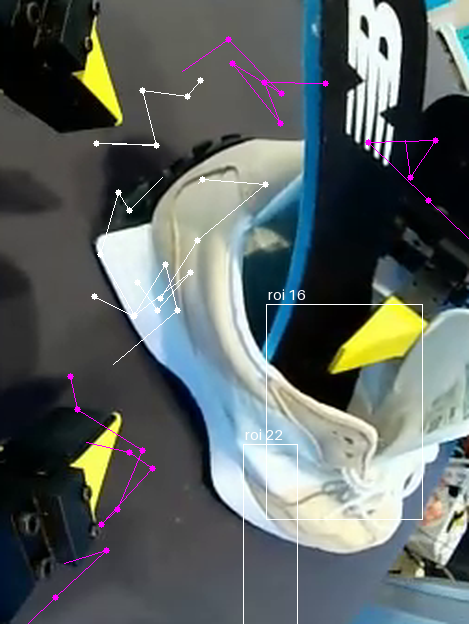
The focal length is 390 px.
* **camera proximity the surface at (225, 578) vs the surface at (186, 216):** the surface at (186, 216)
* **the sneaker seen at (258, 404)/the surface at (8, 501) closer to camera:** the surface at (8, 501)
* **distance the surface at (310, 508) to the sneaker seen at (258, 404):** 8.7 centimeters
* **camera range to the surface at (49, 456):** 8.0 centimeters
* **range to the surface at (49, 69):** 6.8 centimeters
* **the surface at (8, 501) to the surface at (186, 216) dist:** 12.6 centimeters
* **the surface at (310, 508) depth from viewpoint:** 20.4 centimeters
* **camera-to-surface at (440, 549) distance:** 167.9 centimeters
